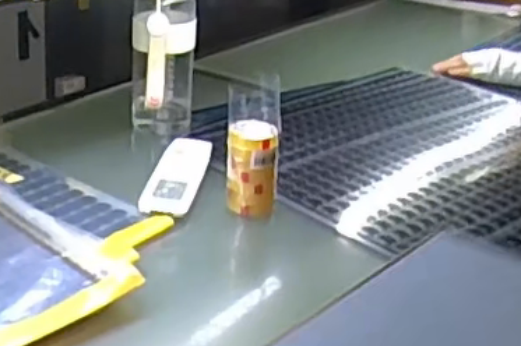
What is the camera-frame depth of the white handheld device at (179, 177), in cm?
92.5
